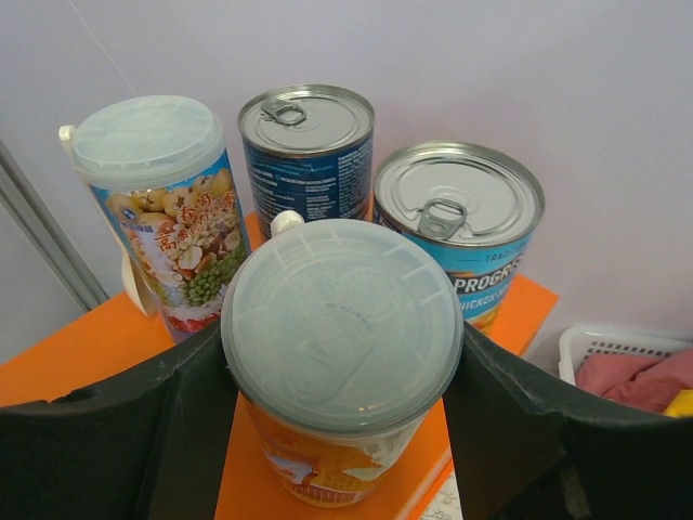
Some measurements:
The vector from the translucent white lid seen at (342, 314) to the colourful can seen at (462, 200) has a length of 12.2 cm.
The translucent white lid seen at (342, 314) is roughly 6.4 cm across.
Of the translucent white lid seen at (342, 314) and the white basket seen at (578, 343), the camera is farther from the white basket.
